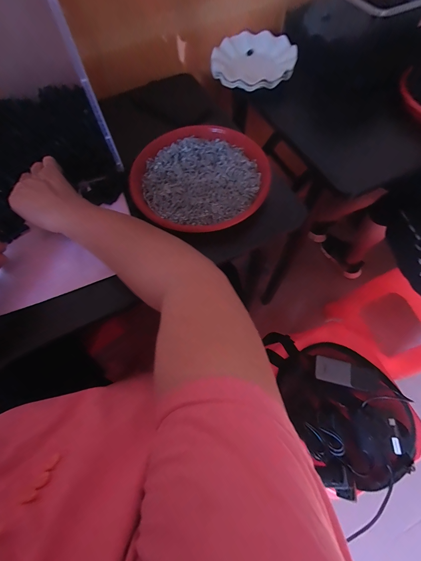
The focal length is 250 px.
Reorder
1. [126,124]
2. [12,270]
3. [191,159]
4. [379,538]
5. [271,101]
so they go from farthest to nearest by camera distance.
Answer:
1. [379,538]
2. [126,124]
3. [271,101]
4. [191,159]
5. [12,270]

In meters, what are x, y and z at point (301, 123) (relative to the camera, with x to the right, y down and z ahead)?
(0.213, -0.368, 0.587)

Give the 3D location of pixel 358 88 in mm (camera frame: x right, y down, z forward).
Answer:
(342, -443, 577)

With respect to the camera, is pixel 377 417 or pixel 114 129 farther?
pixel 114 129

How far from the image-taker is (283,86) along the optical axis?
21.28 inches

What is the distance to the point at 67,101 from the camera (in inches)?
17.82

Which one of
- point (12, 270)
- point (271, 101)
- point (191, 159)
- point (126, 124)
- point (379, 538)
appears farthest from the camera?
point (379, 538)

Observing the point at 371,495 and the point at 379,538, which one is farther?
the point at 379,538

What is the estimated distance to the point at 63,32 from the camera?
307mm

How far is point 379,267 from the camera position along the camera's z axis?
1.031 metres

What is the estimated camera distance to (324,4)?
61.1 cm

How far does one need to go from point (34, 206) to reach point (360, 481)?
0.750m

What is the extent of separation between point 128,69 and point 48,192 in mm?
601

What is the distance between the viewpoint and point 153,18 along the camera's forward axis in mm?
722

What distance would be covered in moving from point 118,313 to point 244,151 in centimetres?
36.8

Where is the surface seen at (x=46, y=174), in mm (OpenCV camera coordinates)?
(-238, -154, 363)

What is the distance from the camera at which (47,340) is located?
35.0 cm

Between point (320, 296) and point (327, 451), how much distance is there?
0.815 meters

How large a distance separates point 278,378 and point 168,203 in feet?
1.443

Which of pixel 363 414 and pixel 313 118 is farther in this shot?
pixel 313 118

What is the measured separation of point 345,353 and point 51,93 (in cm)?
81.0

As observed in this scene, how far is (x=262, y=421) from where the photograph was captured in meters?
0.138

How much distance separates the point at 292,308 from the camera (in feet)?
4.092
